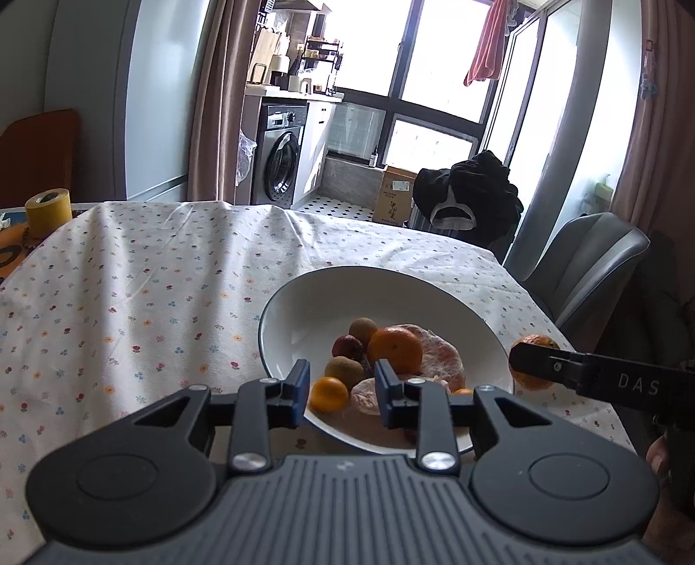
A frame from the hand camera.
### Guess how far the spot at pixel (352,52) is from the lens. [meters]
2.283 meters

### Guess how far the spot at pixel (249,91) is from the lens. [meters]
1.283 meters

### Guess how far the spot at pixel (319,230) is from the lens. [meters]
0.472 meters

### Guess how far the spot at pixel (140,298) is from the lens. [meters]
0.269 meters

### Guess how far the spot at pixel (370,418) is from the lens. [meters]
0.207 meters

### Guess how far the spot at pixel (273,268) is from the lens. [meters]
0.362 meters

